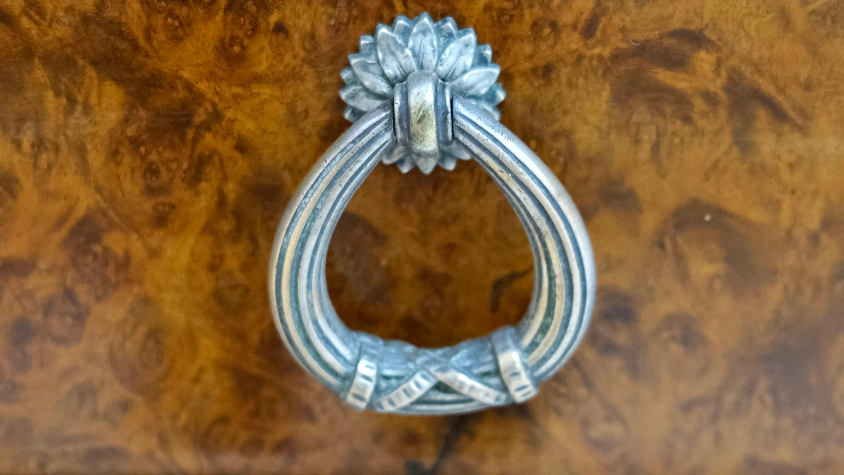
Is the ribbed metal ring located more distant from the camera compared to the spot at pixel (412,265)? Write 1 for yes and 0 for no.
0

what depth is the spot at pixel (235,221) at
19.9 cm

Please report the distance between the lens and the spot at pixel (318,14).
18.5 cm

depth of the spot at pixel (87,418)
21.2 cm

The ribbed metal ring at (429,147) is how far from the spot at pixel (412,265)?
3.6 cm

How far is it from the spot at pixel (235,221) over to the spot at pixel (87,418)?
5.0 cm

